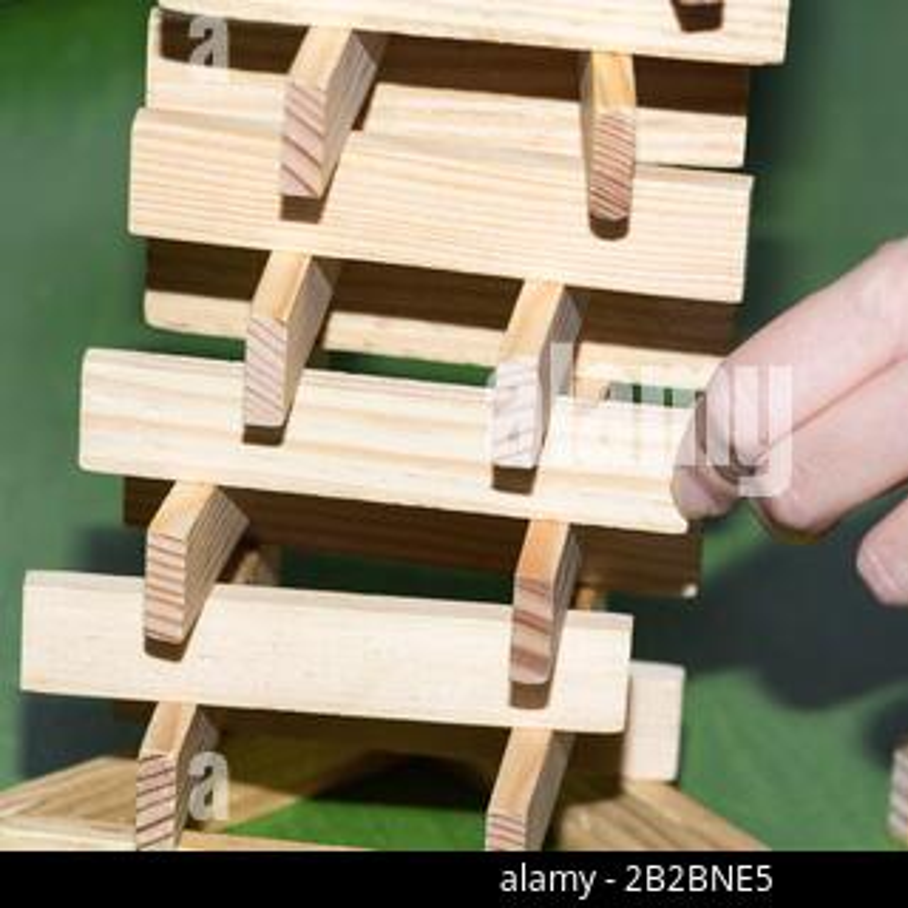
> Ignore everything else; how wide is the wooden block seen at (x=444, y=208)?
2.3 cm
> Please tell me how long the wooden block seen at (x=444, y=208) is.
11.7 cm
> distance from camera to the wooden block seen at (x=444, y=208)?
78.9 cm
